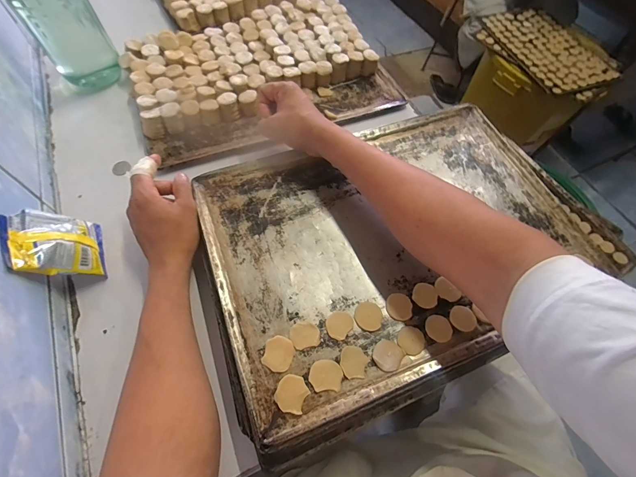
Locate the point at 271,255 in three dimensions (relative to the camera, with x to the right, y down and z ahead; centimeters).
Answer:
(-5.7, 2.1, 38.6)

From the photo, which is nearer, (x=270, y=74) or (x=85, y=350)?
(x=85, y=350)

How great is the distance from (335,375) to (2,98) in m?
0.576

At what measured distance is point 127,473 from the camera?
25.6 cm

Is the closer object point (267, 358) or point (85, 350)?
point (267, 358)

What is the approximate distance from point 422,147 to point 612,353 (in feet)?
1.173

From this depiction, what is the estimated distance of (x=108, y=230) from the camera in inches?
17.71

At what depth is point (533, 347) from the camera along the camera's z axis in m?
0.231

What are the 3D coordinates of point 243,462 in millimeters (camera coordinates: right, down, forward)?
(-77, 233, 324)

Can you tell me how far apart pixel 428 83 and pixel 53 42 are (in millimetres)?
1970

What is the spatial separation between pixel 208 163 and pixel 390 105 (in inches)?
13.19

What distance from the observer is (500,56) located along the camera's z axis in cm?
115.4

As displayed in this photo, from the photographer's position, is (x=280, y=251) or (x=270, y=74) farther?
(x=270, y=74)

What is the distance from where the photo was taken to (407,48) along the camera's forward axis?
2.180m

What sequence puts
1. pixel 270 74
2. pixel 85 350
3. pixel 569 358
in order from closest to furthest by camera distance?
1. pixel 569 358
2. pixel 85 350
3. pixel 270 74

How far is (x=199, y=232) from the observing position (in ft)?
1.298

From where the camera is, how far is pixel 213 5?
2.194ft

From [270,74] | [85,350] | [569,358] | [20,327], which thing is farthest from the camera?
[270,74]

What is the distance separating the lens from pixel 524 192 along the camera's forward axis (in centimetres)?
44.4

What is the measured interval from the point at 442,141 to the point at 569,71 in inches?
41.51

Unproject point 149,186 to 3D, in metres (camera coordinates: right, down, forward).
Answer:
(-0.208, -0.064, 0.392)

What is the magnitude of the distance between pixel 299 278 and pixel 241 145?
0.267 metres

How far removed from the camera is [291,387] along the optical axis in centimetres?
30.8
